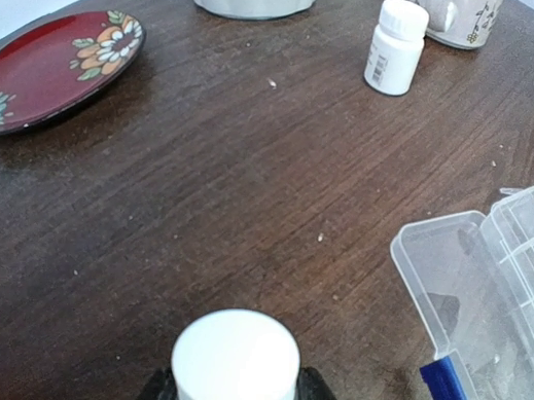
**Question:** Sweeping a vertical line from the image's left edge toward its right, would it reach the white-capped bottle at (x=236, y=371) before the blue latch?
[a] yes
[b] no
**Answer:** [a] yes

**Question:** Tap the blue latch on its left side, camera view. Does the blue latch end up farther or closer, relative to the white-capped bottle at (x=236, y=371)?
[a] farther
[b] closer
**Answer:** [a] farther

